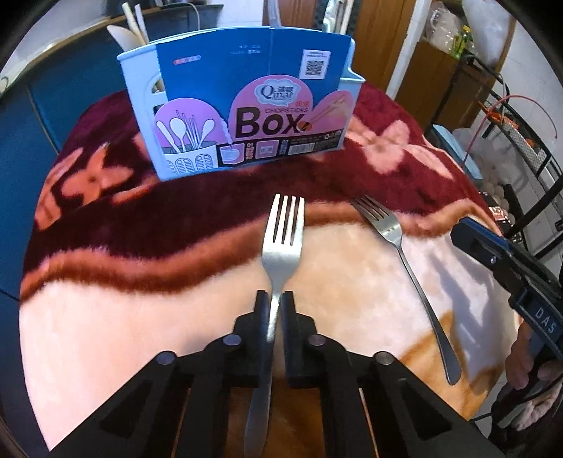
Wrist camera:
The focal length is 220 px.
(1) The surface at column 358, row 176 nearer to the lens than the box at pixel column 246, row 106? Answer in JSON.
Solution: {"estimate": false}
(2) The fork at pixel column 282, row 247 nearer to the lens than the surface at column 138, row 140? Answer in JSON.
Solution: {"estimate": true}
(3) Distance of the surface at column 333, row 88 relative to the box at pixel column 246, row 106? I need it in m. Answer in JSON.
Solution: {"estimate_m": 0.067}
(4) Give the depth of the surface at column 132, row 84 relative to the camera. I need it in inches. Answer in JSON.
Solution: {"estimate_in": 3.5}
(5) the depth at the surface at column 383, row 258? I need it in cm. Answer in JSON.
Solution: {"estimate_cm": 14.2}
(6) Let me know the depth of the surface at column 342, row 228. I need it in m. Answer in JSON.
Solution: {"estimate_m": 0.150}
